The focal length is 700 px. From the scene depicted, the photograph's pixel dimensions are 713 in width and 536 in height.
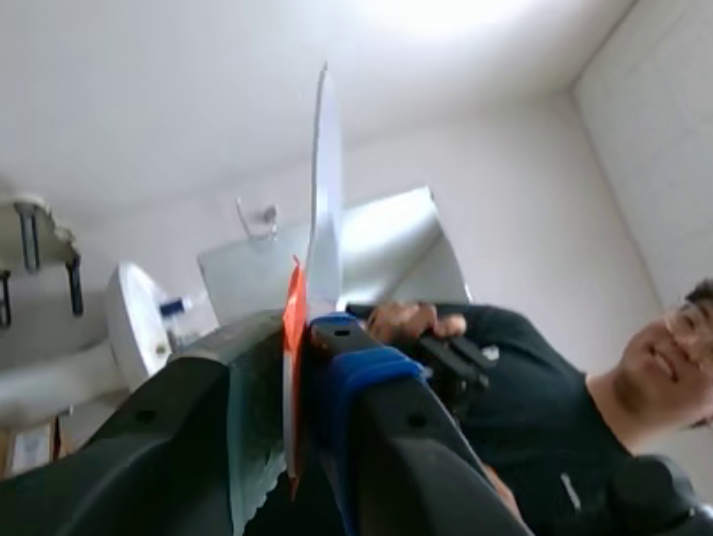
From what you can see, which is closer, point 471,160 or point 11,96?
point 11,96

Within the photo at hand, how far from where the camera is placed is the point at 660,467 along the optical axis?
759 millimetres

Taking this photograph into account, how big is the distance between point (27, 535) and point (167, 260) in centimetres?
259.2

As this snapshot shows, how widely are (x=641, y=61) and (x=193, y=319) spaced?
5.838ft

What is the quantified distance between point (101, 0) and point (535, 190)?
175.1 cm

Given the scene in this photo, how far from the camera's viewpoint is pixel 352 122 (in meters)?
2.440

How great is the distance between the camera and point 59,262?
229.5 centimetres

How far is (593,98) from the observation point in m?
2.636

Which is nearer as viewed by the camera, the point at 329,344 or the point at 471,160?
the point at 329,344

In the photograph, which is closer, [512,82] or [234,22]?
[234,22]

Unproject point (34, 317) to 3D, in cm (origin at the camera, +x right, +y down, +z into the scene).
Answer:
(-114.1, 17.7, 245.4)

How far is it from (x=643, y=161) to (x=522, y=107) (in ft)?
1.714

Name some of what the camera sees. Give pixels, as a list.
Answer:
- thin white plate (321, 167)
- person (568, 414)

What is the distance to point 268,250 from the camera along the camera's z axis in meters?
2.694

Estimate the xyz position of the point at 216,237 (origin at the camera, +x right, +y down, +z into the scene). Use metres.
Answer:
(-0.518, -0.109, 2.598)

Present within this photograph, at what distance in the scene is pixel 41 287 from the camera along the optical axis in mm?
2471

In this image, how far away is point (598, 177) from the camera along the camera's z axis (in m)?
2.735

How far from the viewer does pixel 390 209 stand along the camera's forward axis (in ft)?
8.893
